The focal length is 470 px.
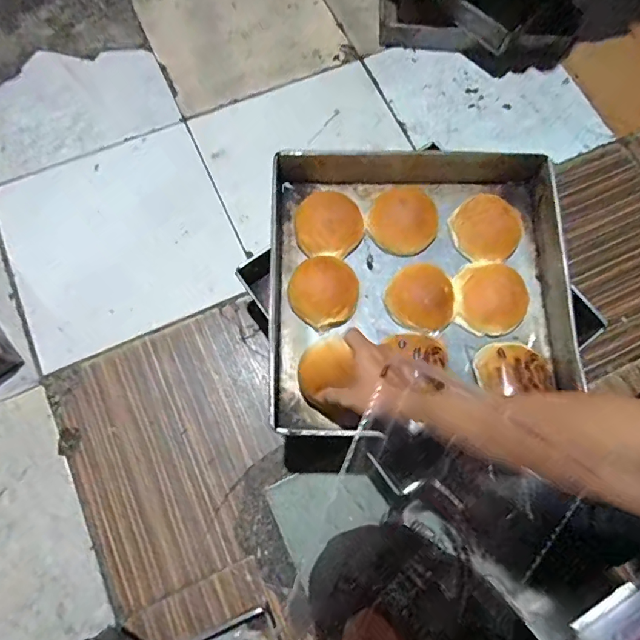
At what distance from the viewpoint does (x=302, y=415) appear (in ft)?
2.130

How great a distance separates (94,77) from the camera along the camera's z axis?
3.224 feet

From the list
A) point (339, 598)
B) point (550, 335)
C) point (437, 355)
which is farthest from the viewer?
point (550, 335)

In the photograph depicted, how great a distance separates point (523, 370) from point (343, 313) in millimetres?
259

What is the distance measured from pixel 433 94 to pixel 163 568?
1.036 m

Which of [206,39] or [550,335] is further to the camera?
[206,39]

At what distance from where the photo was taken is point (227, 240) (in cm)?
88.0

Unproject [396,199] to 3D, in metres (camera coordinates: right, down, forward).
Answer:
(0.116, -0.183, 0.704)

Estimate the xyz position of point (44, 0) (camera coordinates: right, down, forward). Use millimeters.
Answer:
(-622, -721, 1051)

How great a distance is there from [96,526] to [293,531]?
1.018 ft

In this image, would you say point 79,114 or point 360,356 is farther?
point 79,114

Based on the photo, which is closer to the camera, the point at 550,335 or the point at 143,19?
the point at 550,335

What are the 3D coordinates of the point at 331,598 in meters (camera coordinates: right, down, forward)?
(0.009, 0.216, 0.361)

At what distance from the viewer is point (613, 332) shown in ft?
2.818

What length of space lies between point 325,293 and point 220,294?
0.847 ft

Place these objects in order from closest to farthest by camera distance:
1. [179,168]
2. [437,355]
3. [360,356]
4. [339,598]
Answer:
[339,598]
[360,356]
[437,355]
[179,168]

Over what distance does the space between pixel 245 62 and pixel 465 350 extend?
80.7 centimetres

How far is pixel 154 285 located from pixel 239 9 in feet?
2.312

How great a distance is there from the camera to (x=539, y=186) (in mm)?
706

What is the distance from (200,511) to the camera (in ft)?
2.442

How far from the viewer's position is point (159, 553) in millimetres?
729

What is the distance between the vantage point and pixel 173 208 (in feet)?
2.964

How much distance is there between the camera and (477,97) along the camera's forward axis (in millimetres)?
1006
